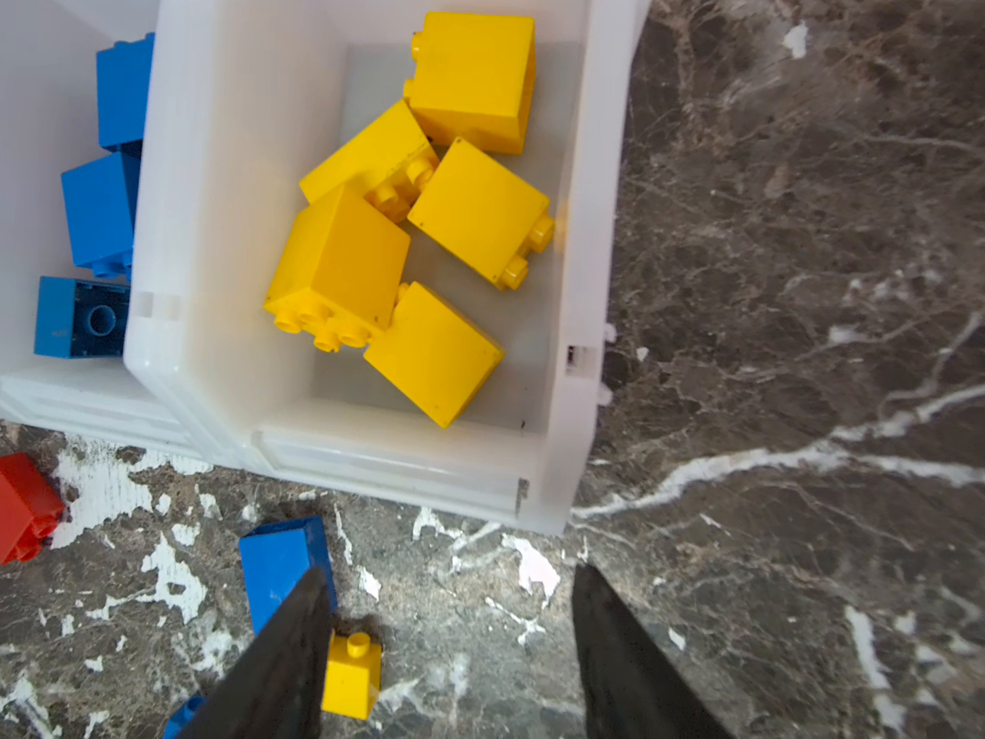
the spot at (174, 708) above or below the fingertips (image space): below
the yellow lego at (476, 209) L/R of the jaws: right
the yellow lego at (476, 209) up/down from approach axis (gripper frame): up: 5 cm
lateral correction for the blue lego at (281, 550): left
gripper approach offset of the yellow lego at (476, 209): 9 cm
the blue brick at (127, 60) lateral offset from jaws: left: 13 cm
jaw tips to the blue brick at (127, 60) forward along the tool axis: 15 cm
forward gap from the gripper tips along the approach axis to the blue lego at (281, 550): 7 cm
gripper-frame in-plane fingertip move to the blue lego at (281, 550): left: 7 cm, then down: 7 cm
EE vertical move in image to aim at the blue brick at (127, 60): up
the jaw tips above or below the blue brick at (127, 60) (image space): below
